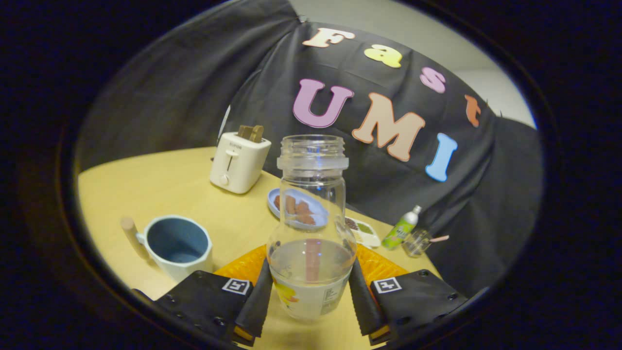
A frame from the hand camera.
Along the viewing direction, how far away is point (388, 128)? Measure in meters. Maybe 0.731m.
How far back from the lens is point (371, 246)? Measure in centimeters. I'd estimate 44.4cm.
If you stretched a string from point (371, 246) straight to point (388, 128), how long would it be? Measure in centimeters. Roughly 65.9cm.
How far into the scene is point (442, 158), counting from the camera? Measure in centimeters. The depth is 69.7cm.
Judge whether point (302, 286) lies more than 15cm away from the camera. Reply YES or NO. NO
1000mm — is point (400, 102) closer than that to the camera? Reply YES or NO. YES
